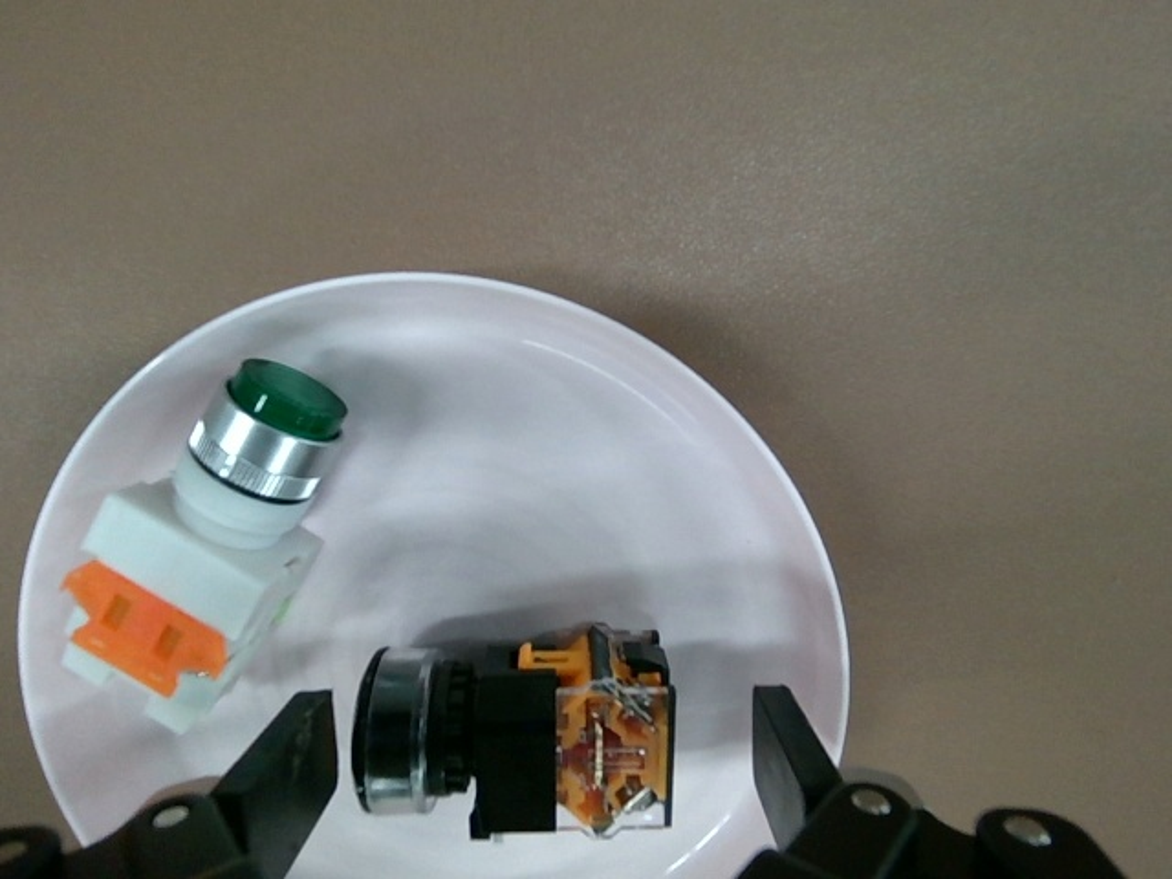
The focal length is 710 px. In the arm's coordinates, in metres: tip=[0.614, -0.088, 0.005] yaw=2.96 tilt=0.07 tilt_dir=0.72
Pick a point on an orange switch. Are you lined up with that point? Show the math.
Orange switch: at (513, 731)
Where the gripper would land: (543, 700)
Offset right in the image ~ -0.004 m
Offset up in the image ~ 0.001 m
Image right, in the arm's axes = (cos(yaw), sin(yaw)) = (cos(2.96), sin(2.96)) = (-0.984, 0.181)
Image up, in the arm's axes = (-sin(yaw), cos(yaw)) = (-0.181, -0.984)
Move = offset right * image right + offset up * image up = -0.004 * (-0.984, 0.181) + 0.001 * (-0.181, -0.984) = (0.004, -0.002) m
Goal = tip + move = (0.614, -0.088) + (0.004, -0.002) = (0.618, -0.090) m
Length of the move = sqrt(0.004**2 + (-0.002)**2) = 0.004 m
Lined up (within 0.02 m)? 0.004 < 0.02, so yes
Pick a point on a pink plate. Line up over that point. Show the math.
Pink plate: at (733, 440)
Where the gripper would land: (543, 700)
Offset right in the image ~ 0.043 m
Offset up in the image ~ 0.060 m
Image right, in the arm's axes = (cos(yaw), sin(yaw)) = (cos(2.96), sin(2.96)) = (-0.984, 0.181)
Image up, in the arm's axes = (-sin(yaw), cos(yaw)) = (-0.181, -0.984)
Move = offset right * image right + offset up * image up = 0.043 * (-0.984, 0.181) + 0.060 * (-0.181, -0.984) = (-0.053, -0.051) m
Goal = tip + move = (0.614, -0.088) + (-0.053, -0.051) = (0.561, -0.139) m
Length of the move = sqrt((-0.053)**2 + (-0.051)**2) = 0.074 m
Lined up before moving (within 0.02 m)? 0.074 >= 0.02, so no
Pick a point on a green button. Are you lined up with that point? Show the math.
Green button: at (220, 533)
Where the gripper would land: (543, 700)
Offset right in the image ~ -0.063 m
Offset up in the image ~ 0.044 m
Image right, in the arm's axes = (cos(yaw), sin(yaw)) = (cos(2.96), sin(2.96)) = (-0.984, 0.181)
Image up, in the arm's axes = (-sin(yaw), cos(yaw)) = (-0.181, -0.984)
Move = offset right * image right + offset up * image up = -0.063 * (-0.984, 0.181) + 0.044 * (-0.181, -0.984) = (0.054, -0.055) m
Goal = tip + move = (0.614, -0.088) + (0.054, -0.055) = (0.668, -0.143) m
Length of the move = sqrt(0.054**2 + (-0.055)**2) = 0.077 m
Lined up (within 0.02 m)? 0.077 >= 0.02, so no
